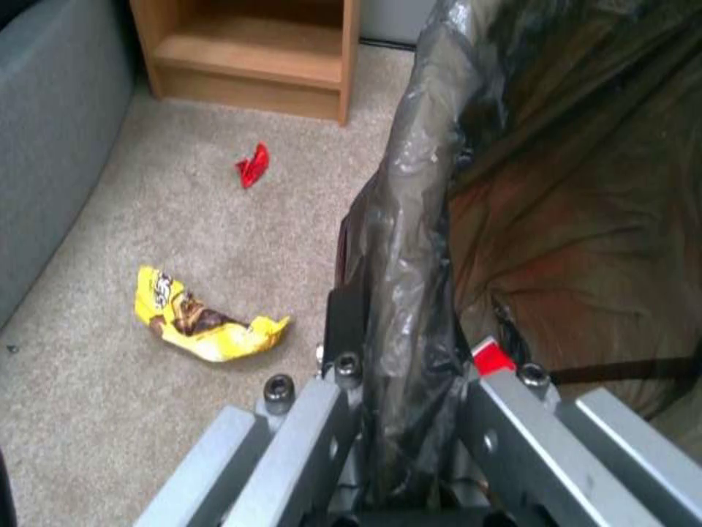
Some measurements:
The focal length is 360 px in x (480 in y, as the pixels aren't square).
Prompt: how far away is point 191,307 from the camera in this shot
I need it in m. Reply in plain English.
Response: Point 191,307 is at a depth of 0.433 m.

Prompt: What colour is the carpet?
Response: The carpet is beige.

Prompt: Point 164,137 — depth (m)? Reply in plain English.
Response: Point 164,137 appears at a camera distance of 0.674 m.

Prompt: What's the range from the camera to point 220,173 (m)? Reply in plain English.
Response: The z-distance from the camera to point 220,173 is 0.639 m.

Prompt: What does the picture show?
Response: A gripper is holding the edge of a dark plastic bag, with crumpled wrappers on the carpet and a wooden shelf behind.

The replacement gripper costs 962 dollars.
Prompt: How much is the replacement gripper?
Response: It costs 962 dollars.

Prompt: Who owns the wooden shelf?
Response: Can't tell from the photo.

Prompt: Need the farther of the yellow wrapper at pixel 197,318 and the red scrap at pixel 253,165 from the camera. Reply in plain English.
Response: Of the yellow wrapper at pixel 197,318 and the red scrap at pixel 253,165, the more distant from the viewpoint is the red scrap.

